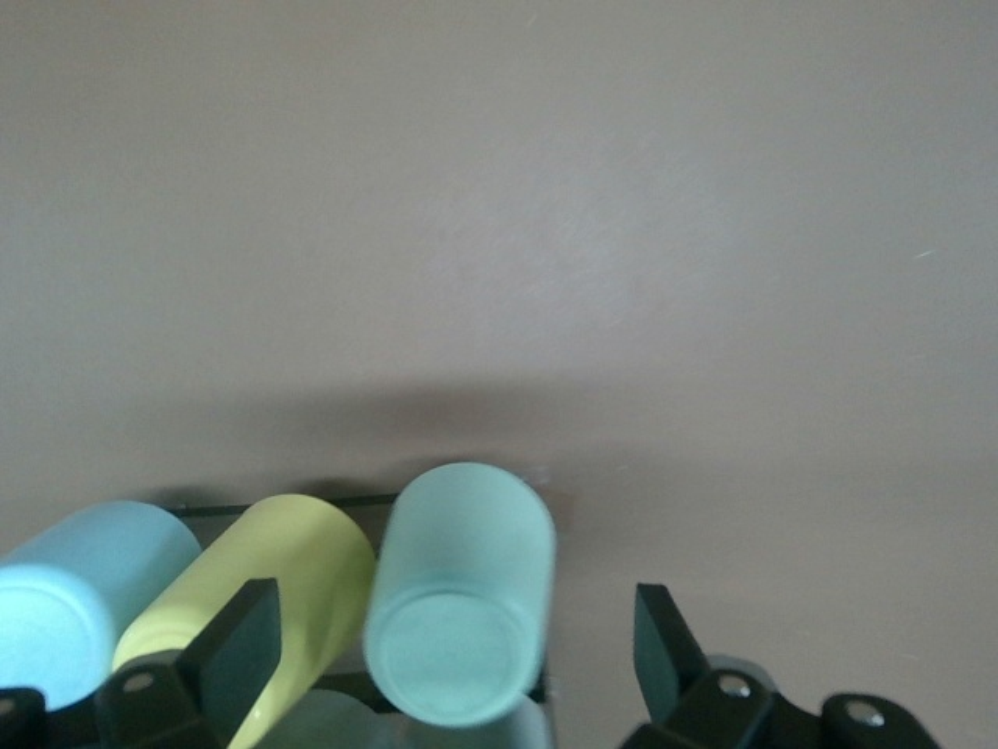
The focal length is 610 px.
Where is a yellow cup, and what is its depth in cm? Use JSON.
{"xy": [297, 540], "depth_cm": 23.9}
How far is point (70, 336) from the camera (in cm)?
33.5
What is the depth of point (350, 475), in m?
0.345
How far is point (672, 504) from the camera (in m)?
0.348
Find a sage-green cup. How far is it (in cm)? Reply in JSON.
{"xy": [460, 593], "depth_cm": 19.2}
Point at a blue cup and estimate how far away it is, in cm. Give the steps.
Pixel: (78, 585)
Edge pixels: (17, 549), (124, 628)
Size in pixels = √((124 - 17)² + (628 - 549)²) = 133 px
Physical size ≈ 4.7 cm
Depth = focal length × physical size / size in pixels = 610 × 4.7 / 133 = 21.6 cm
